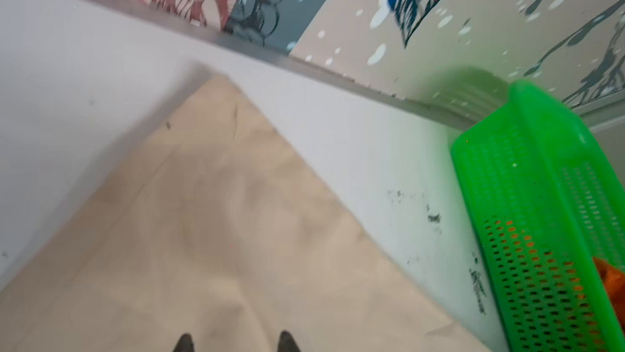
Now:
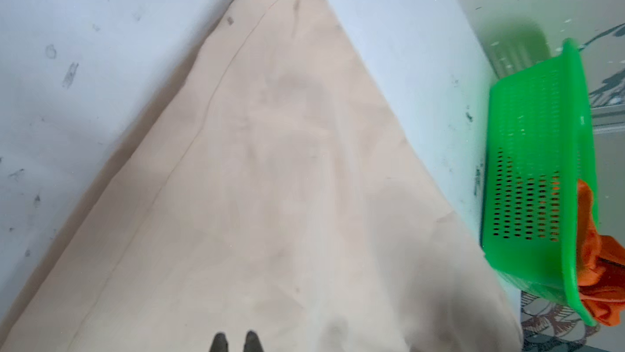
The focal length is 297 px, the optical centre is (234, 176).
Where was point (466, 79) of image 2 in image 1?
[412, 175]
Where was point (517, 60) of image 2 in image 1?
[470, 97]
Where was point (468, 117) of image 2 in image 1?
[433, 219]
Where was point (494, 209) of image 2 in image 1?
[514, 321]
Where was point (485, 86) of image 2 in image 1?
[443, 153]
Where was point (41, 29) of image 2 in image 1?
out of view
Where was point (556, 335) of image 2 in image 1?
out of view
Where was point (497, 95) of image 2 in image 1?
[461, 161]
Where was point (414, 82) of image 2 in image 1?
[331, 265]
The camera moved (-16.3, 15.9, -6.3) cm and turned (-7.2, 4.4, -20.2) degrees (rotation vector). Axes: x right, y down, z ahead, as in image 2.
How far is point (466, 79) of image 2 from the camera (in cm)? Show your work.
Same point in image 1: (412, 175)
Lens distortion: small, but non-square pixels can throw off triangulation
Depth ≈ 44.6 cm
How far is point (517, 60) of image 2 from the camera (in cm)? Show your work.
Same point in image 1: (470, 97)
Lens distortion: small, but non-square pixels can throw off triangulation
Depth ≈ 56.7 cm
